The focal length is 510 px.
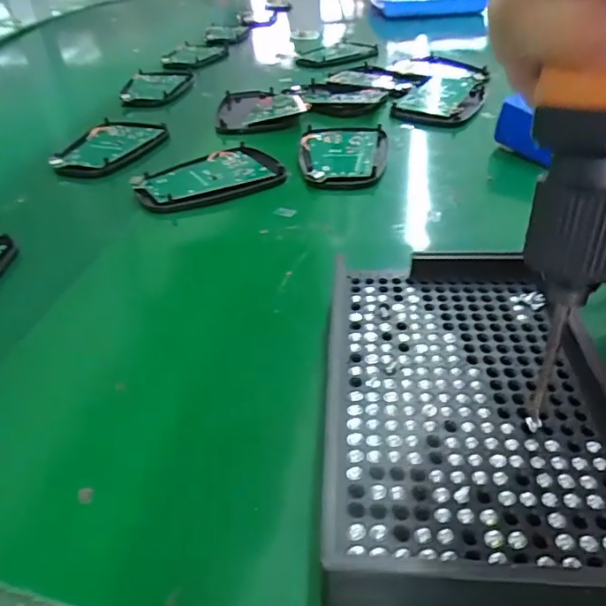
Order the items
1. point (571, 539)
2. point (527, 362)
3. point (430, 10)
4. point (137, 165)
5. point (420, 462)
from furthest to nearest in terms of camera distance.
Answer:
point (430, 10), point (137, 165), point (527, 362), point (420, 462), point (571, 539)

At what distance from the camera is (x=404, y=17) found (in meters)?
0.737

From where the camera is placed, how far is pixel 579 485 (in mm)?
144

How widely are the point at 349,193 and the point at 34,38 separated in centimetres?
70.0

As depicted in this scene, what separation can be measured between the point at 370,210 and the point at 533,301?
16.0cm

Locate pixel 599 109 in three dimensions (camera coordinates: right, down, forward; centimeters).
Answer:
(6.3, -4.1, 10.8)

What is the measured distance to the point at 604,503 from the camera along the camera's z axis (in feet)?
0.457

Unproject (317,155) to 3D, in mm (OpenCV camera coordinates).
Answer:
(10, -104, 360)

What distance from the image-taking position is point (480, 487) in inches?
5.74

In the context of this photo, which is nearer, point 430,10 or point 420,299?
point 420,299

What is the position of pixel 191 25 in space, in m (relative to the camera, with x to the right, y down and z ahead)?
(-0.191, -0.475, 0.869)

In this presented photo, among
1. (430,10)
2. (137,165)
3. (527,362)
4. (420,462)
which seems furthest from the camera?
(430,10)

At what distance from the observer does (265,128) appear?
41.4 cm

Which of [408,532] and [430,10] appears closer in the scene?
[408,532]

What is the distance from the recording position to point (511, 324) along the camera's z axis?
0.198 meters

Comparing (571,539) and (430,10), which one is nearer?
(571,539)

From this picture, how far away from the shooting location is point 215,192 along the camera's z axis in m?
0.323

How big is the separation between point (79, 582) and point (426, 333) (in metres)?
0.140

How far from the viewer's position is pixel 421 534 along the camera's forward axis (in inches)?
5.34

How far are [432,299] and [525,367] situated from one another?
4.8 centimetres

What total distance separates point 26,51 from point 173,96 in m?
0.441

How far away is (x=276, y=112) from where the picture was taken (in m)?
0.414

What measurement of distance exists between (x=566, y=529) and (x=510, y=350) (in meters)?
0.068
